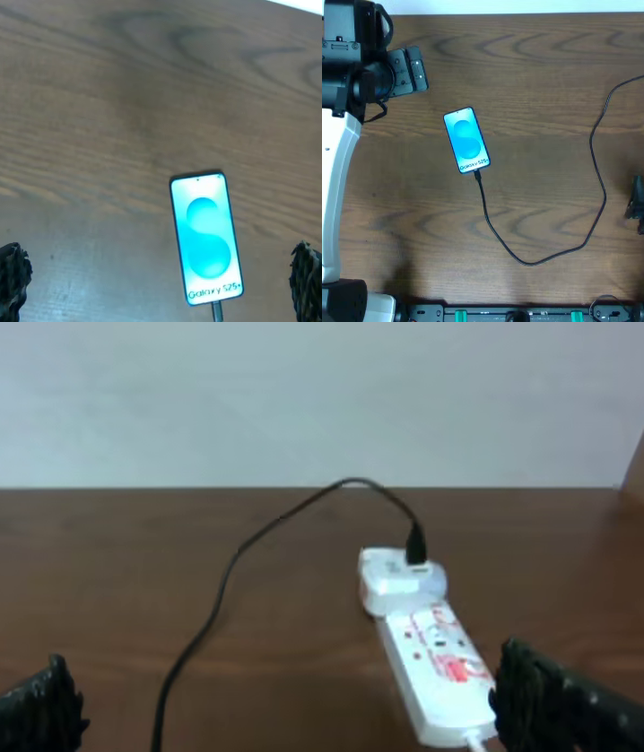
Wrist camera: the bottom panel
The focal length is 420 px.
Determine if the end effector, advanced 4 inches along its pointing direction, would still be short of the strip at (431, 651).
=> yes
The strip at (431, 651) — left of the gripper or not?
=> no
